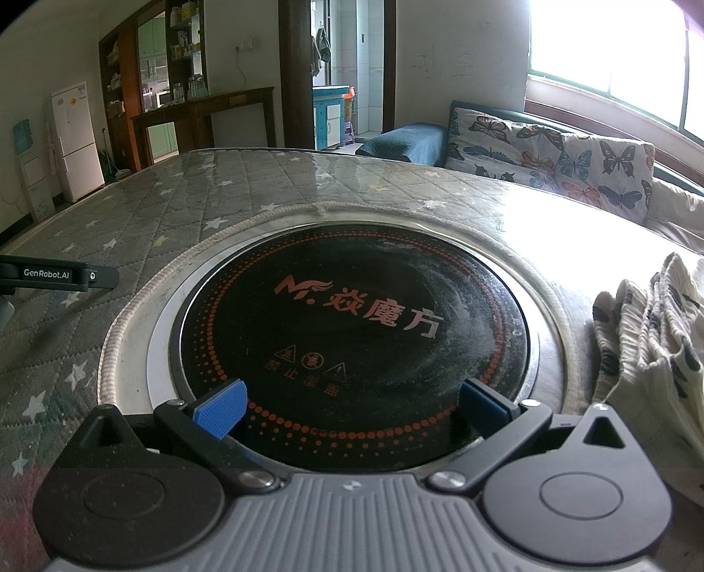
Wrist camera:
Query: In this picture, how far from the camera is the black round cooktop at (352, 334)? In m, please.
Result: 0.20 meters
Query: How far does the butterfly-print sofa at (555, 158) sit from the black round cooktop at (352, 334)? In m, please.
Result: 1.66 meters
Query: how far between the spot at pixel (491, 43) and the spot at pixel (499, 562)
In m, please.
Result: 2.11 meters
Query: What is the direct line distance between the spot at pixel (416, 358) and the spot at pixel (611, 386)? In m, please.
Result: 0.13 meters
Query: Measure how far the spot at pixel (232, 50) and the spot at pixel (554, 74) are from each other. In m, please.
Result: 2.49 meters
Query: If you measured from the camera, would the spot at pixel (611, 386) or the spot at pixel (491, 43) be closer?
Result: the spot at pixel (611, 386)
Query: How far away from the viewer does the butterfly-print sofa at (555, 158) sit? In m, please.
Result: 1.30 meters
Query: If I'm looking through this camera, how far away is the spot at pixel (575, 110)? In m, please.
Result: 1.67 meters
